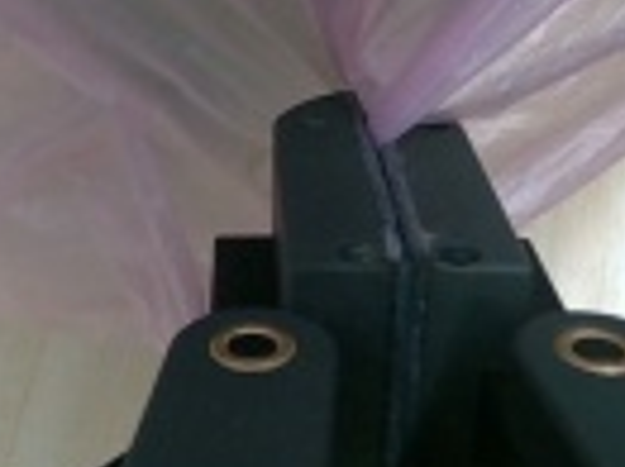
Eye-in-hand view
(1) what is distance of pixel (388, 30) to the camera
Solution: It's roughly 115 millimetres from the lens.
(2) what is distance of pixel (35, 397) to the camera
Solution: It's roughly 173 millimetres from the lens.
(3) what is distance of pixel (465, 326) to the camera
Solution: It's roughly 82 millimetres from the lens.
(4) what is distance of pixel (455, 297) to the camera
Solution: It's roughly 82 millimetres from the lens.
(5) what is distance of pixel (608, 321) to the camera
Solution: It's roughly 78 millimetres from the lens.
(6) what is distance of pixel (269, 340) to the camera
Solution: It's roughly 76 millimetres from the lens.
